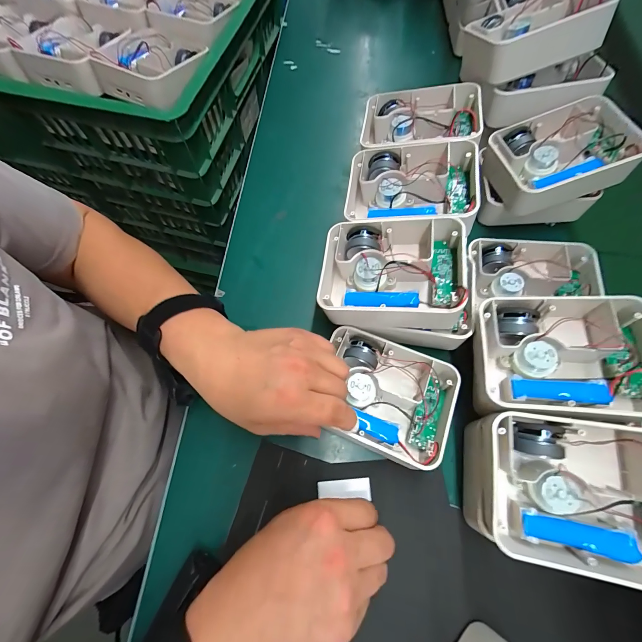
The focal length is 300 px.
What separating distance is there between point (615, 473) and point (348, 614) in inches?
8.85

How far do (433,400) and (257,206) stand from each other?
373mm

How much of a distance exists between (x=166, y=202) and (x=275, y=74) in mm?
308

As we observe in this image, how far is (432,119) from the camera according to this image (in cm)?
33.5

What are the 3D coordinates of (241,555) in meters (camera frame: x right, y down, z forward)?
(-0.057, 0.169, 0.215)

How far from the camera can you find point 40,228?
245mm

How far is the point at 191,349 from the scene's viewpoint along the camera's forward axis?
0.230m

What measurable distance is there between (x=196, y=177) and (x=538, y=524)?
569mm

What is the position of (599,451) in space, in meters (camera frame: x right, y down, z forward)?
(0.220, 0.103, 0.235)

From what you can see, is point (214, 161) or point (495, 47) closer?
point (495, 47)

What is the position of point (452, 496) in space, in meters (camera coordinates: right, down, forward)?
(0.127, 0.169, 0.288)

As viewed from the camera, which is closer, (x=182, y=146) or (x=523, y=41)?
(x=523, y=41)

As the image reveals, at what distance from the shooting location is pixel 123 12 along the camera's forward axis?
0.417 metres

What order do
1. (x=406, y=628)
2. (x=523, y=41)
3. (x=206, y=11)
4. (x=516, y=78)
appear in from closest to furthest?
(x=406, y=628) < (x=523, y=41) < (x=516, y=78) < (x=206, y=11)

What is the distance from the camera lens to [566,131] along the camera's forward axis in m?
0.344

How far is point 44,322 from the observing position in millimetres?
227

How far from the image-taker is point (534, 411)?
23.1cm

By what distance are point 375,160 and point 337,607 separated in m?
0.388

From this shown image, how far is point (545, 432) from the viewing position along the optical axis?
0.729 feet

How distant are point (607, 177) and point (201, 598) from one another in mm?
522

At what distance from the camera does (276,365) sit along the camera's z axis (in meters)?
0.221

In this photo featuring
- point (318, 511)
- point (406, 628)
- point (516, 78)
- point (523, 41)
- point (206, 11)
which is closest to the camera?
point (318, 511)
